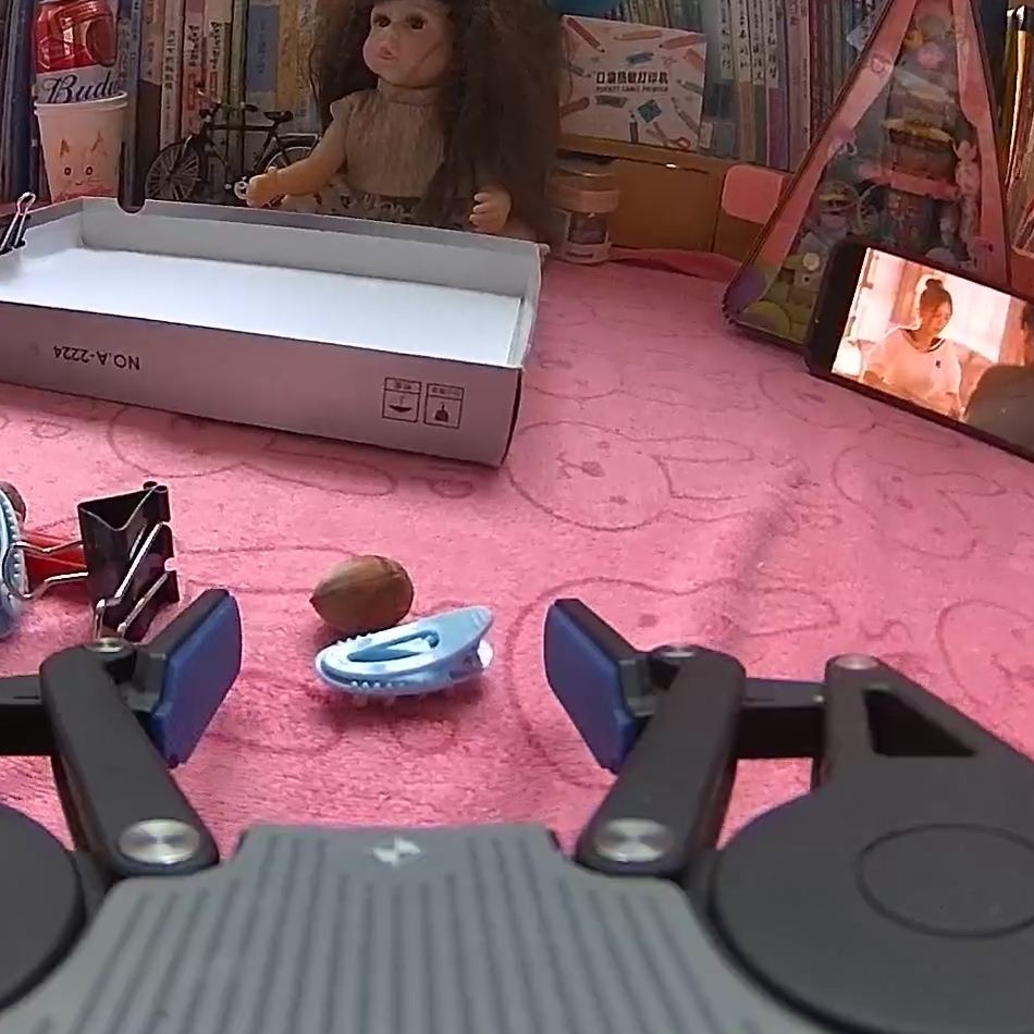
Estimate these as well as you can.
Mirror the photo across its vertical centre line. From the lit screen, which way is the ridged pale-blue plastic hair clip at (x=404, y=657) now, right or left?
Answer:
Right
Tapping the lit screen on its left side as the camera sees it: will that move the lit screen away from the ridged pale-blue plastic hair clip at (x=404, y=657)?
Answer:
Yes
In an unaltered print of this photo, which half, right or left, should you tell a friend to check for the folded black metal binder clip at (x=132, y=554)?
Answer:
Left
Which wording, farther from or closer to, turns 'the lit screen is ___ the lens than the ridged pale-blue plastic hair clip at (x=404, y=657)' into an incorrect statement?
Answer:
Closer to
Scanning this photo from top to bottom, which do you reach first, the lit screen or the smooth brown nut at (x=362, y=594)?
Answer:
The lit screen
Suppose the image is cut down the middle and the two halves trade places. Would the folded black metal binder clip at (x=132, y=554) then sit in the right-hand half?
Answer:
Yes
